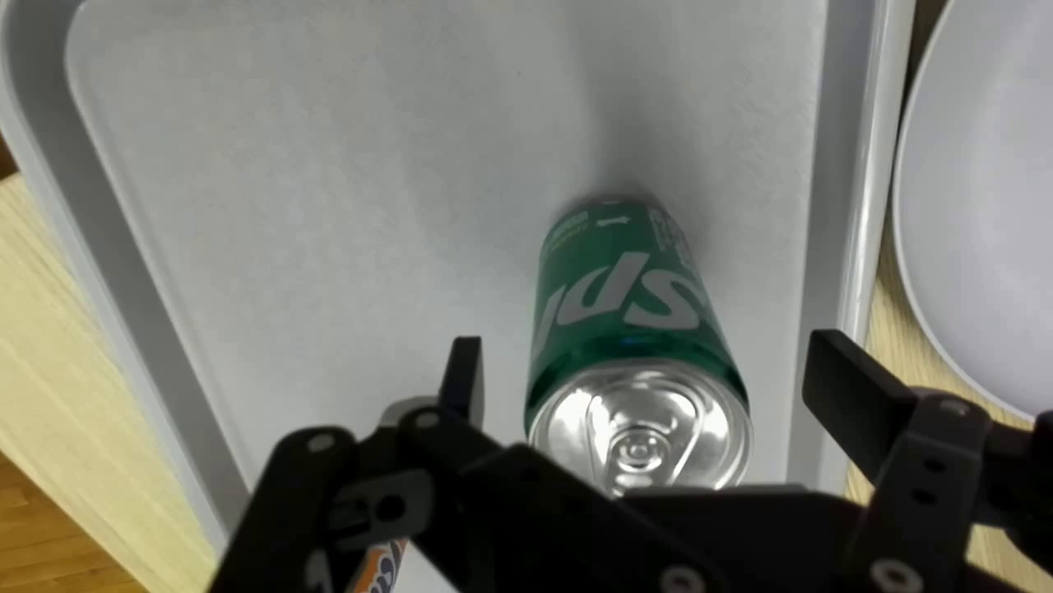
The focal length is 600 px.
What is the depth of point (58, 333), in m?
0.271
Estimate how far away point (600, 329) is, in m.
0.145
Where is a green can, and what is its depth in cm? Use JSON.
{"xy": [637, 404], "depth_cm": 13.9}
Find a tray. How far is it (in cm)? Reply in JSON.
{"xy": [308, 161], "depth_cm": 22.5}
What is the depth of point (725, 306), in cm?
24.3
